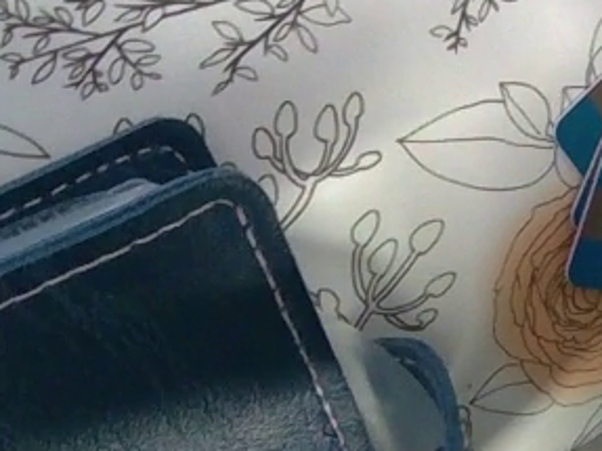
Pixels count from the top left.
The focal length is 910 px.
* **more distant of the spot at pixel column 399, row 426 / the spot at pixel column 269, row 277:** The spot at pixel column 399, row 426.
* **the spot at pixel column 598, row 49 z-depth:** 13.4 centimeters.
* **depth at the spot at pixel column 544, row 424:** 15.3 centimeters.
